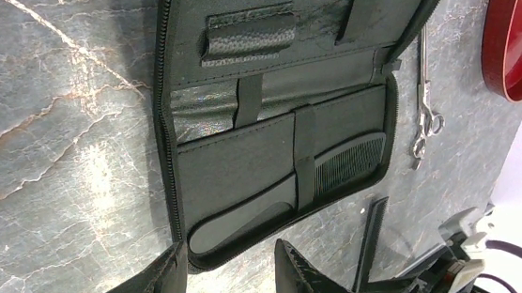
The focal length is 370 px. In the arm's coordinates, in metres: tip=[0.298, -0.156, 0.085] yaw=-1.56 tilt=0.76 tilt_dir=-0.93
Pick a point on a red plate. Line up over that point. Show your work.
Red plate: at (505, 50)
Spot straight below the gripper: (144, 185)
Error right in the picture ≈ 0.410 m
Error up in the picture ≈ 0.055 m
Picture right, in the arm's axes = (cos(yaw), sin(yaw)) = (cos(-1.56), sin(-1.56)) = (0.011, -1.000)
Picture up, in the arm's axes = (-sin(yaw), cos(yaw)) = (1.000, 0.011)
Move = error right * picture right + error up * picture up = 0.410 * (0.011, -1.000) + 0.055 * (1.000, 0.011) = (0.060, -0.409) m
Goal = tip + move = (0.298, -0.156) + (0.060, -0.409) = (0.358, -0.565) m
Distance to move = sqrt(0.060^2 + (-0.409)^2) = 0.413 m
Lined up already (within 0.02 m)? 0.413 >= 0.02, so no
